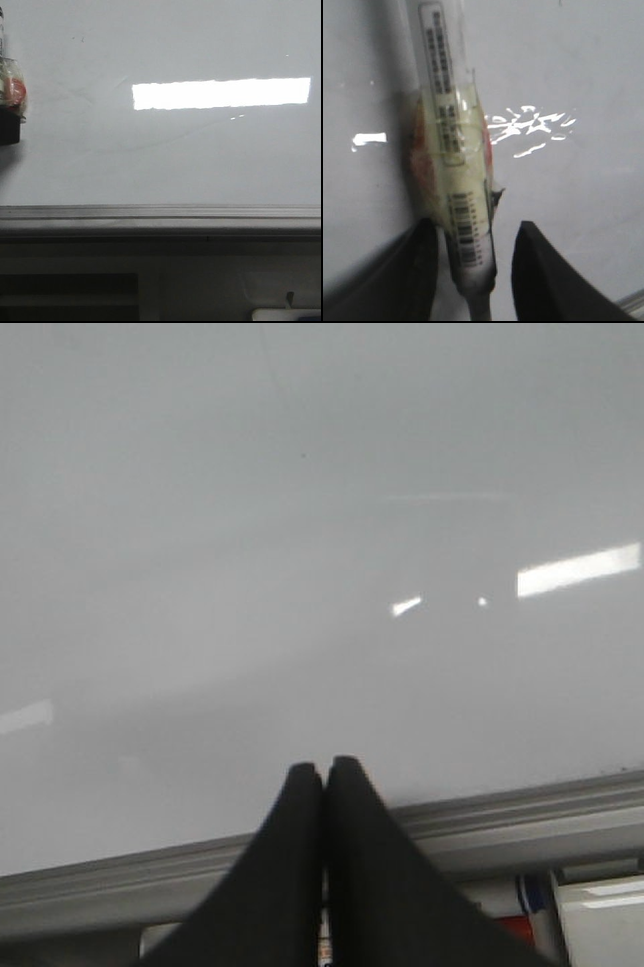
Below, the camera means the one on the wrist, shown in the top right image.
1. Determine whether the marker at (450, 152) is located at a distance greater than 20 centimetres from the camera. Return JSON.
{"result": false}
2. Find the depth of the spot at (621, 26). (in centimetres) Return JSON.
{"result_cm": 16.4}
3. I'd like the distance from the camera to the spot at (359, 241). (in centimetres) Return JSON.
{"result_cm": 11.4}
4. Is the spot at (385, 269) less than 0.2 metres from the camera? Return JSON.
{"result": true}
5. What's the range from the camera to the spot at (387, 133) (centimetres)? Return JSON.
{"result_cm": 11.3}
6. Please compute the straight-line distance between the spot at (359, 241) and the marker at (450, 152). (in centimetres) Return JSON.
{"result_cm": 4.4}
